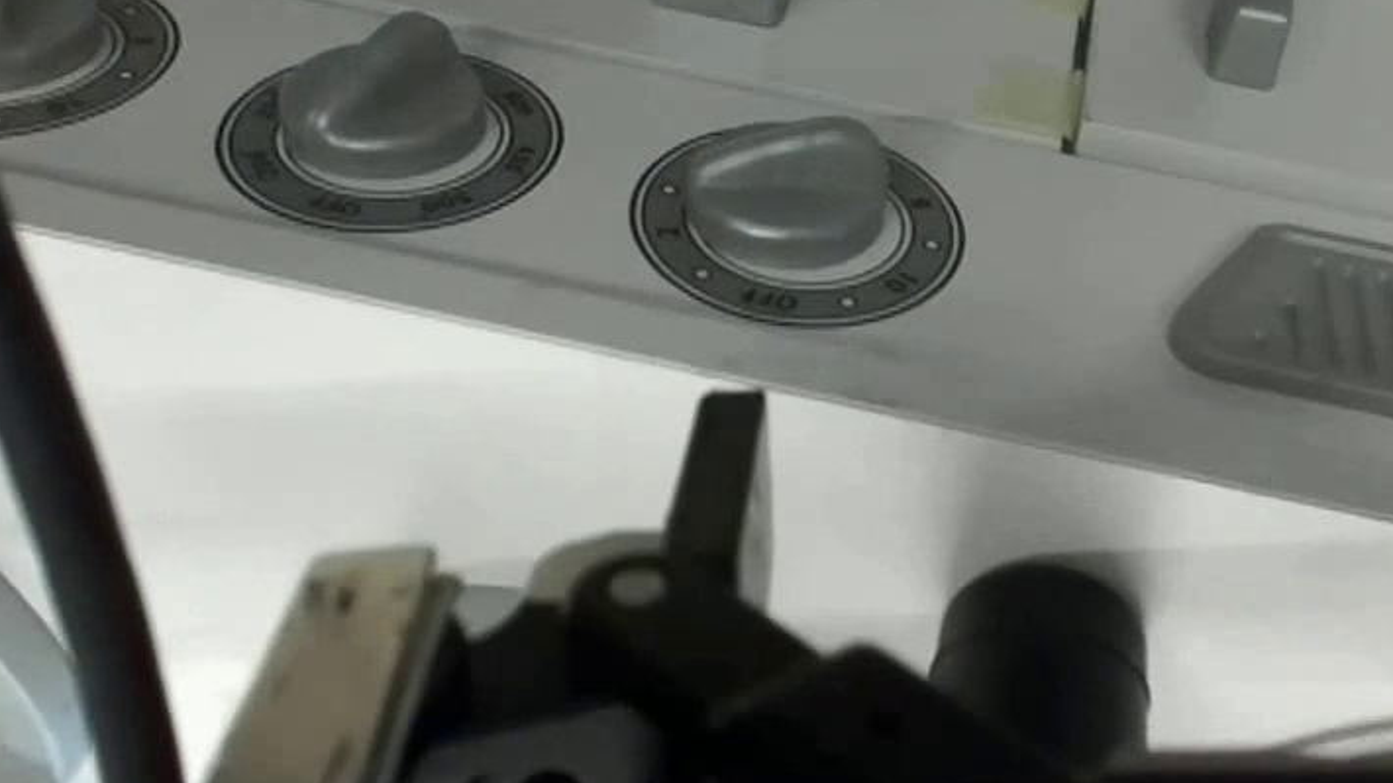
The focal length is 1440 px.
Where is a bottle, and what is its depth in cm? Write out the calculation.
Location: (1042, 664)
Opposite edges: (952, 598), (1146, 709)
Span in the image = √((1146 - 952)² + (709 - 598)²) = 224 px
Physical span ≈ 3.4 cm
Depth = focal length · physical span / span in the image = 1440 · 3.4 / 224 = 21.9 cm
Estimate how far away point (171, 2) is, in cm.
28.5
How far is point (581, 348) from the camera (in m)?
0.22
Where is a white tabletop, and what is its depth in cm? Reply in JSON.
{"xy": [1342, 603], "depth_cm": 22.3}
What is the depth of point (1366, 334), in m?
0.25
